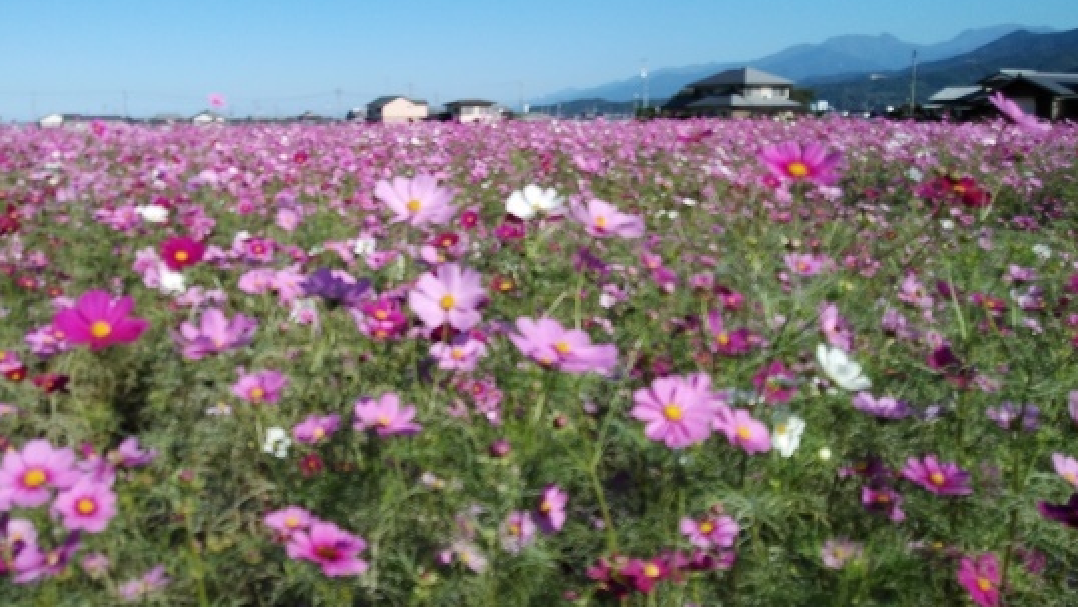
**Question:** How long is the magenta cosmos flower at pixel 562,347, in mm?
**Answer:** 73 millimetres

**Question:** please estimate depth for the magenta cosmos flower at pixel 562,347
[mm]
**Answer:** 672 millimetres

